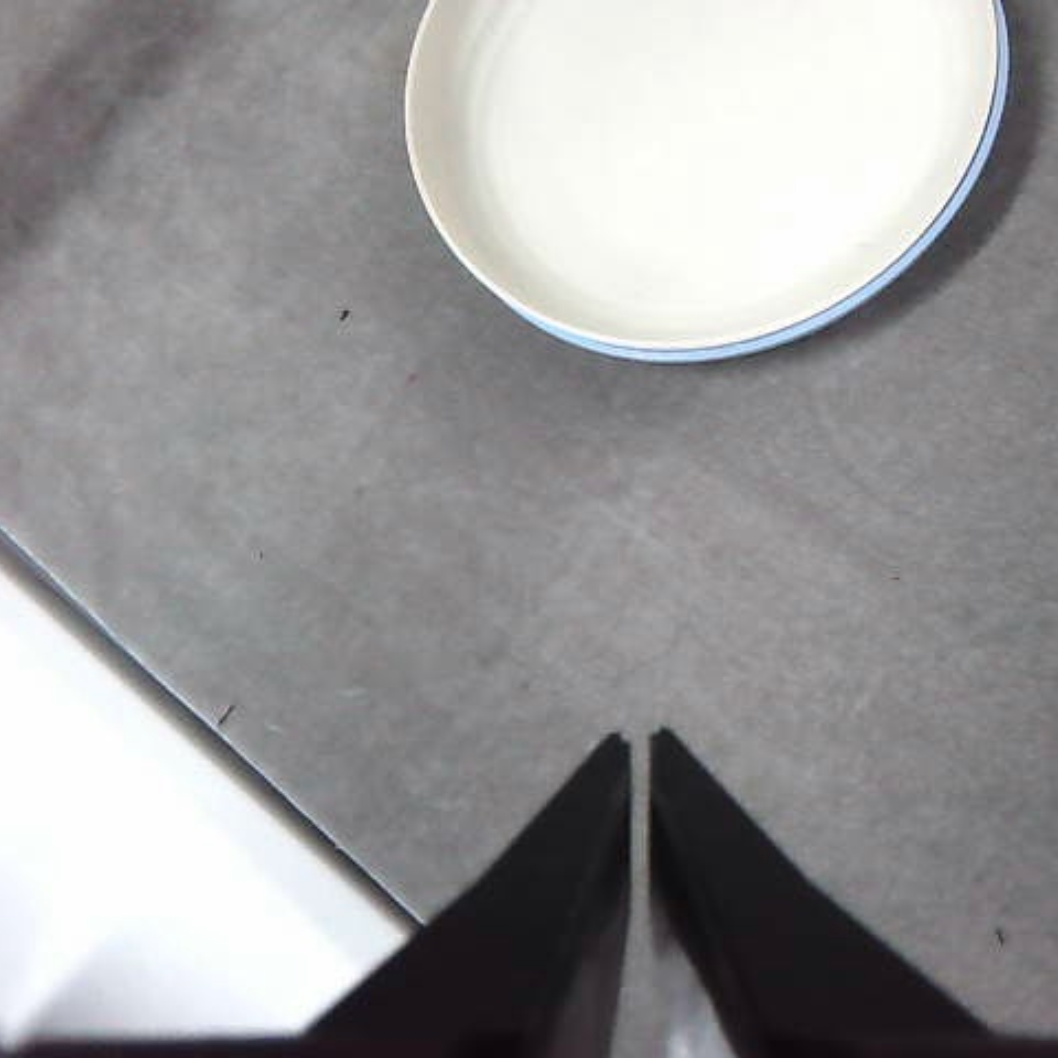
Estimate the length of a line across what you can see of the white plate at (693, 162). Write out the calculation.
Actual span: about 19.0 cm
Edges: (415, 181), (975, 181)
Apparent span = 975 - 415 = 560 px
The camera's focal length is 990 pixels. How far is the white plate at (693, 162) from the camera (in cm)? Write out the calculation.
Depth = focal length * actual span / apparent span = 990 * 19.0 / 560 = 33.6 cm
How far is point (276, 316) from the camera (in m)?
0.401
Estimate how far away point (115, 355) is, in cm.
41.7
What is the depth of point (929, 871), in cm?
28.9
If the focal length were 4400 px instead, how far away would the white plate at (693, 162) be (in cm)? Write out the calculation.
Depth = focal length * actual span / apparent span = 4400 * 19.0 / 560 = 149.3 cm
